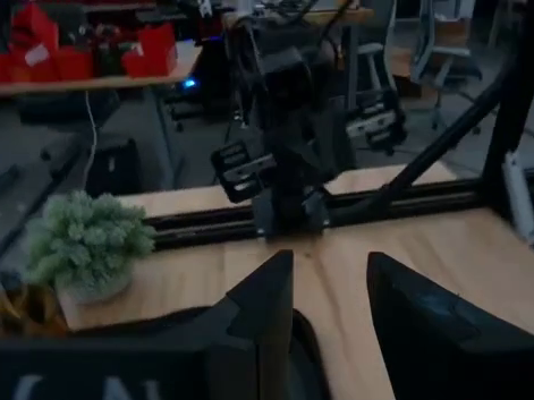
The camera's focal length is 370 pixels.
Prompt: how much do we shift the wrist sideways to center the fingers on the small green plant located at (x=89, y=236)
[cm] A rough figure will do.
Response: 28 cm left

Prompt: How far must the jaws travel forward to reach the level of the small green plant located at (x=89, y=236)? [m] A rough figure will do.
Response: 0.31 m

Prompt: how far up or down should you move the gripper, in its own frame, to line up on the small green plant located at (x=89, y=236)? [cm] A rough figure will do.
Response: 13 cm down

